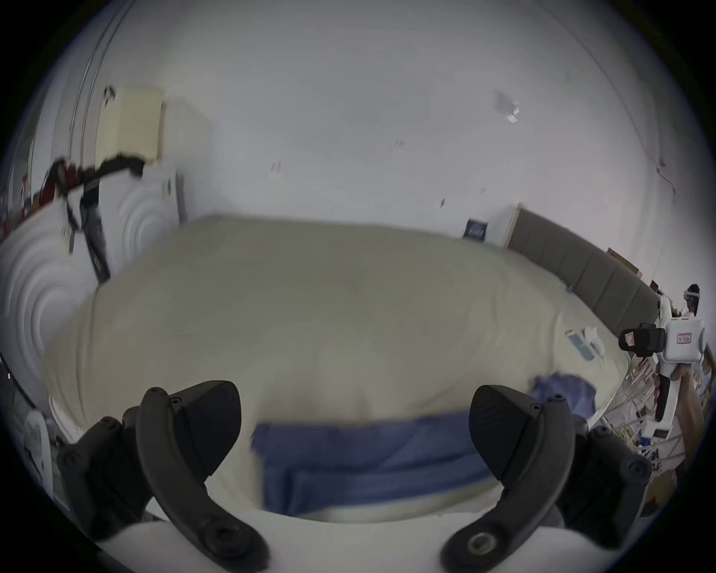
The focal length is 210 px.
[INFO] deeper object, the spot at (204, 184) vs the spot at (173, 308): spot at (204, 184)
[INFO] the spot at (284, 311) z distance from camera (centimeters): 42.2
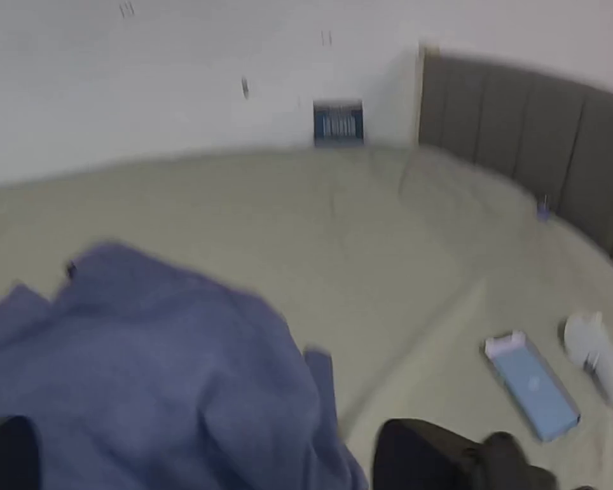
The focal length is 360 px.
[INFO] deeper object, the spot at (456, 295) vs the spot at (82, 296): spot at (456, 295)
[INFO] the spot at (72, 253) z distance from camera (centimeters): 49.0
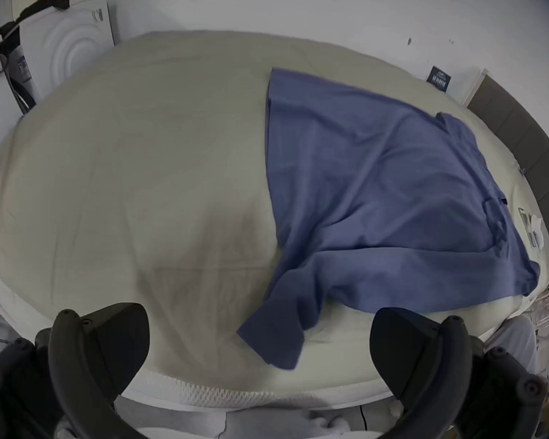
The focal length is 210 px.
[INFO] deeper object, the spot at (97, 171) vs the spot at (312, 52): spot at (312, 52)
[INFO] the spot at (103, 156) z distance from camera (centimeters): 19.1
